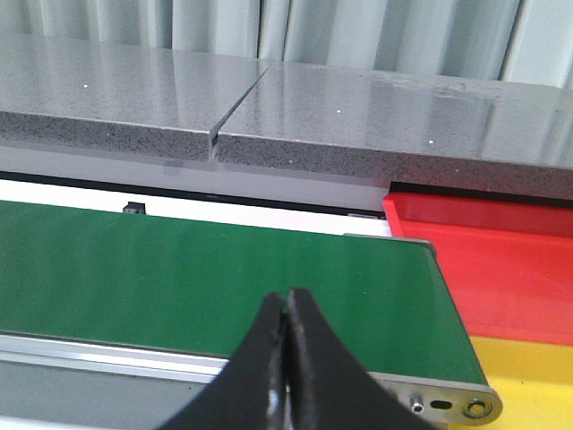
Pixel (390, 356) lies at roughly 25 cm from the camera.
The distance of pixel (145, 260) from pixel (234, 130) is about 24 cm.
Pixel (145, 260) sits 32 cm from the camera.
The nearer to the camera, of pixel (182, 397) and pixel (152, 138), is pixel (182, 397).
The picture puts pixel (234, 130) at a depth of 52 cm.
